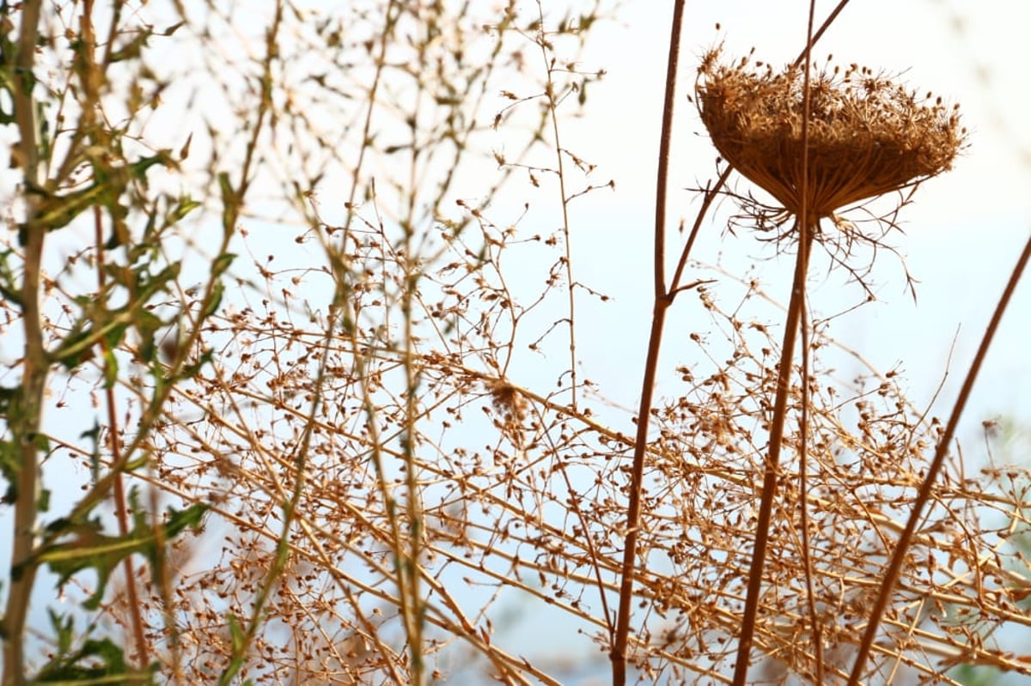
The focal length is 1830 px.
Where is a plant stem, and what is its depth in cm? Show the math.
Pixel: (773, 458)
Edge pixels: (739, 684), (814, 227)
Size in pixels = sqrt((814 - 739)^2 + (684 - 227)^2) = 463 px
Physical size: about 13.7 cm
Distance from the camera = focal length * physical size / size in pixels = 1830 * 13.7 / 463 = 54.1 cm
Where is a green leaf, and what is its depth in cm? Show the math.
Pixel: (109, 547)
Edge pixels: (19, 570), (206, 510)
Size in pixels = sqrt((206 - 19)^2 + (570 - 510)^2) = 196 px
Physical size: about 4.2 cm
Distance from the camera = focal length * physical size / size in pixels = 1830 * 4.2 / 196 = 39.2 cm
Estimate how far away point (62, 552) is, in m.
0.389
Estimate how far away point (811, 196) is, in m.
0.564
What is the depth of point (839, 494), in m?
0.606
